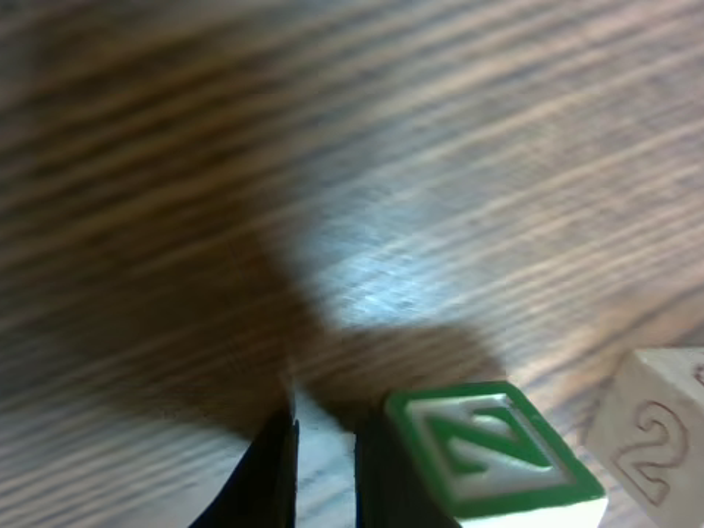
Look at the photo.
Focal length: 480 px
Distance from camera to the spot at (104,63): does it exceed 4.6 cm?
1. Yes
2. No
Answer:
1
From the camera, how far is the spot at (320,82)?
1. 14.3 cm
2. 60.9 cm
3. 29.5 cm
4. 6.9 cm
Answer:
4
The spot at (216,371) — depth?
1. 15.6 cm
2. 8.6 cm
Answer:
2
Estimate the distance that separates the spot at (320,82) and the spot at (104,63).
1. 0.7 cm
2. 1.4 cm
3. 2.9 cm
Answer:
3
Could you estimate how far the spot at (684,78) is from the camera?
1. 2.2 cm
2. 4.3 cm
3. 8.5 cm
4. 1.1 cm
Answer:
3
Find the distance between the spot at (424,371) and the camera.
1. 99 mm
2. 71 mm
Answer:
1
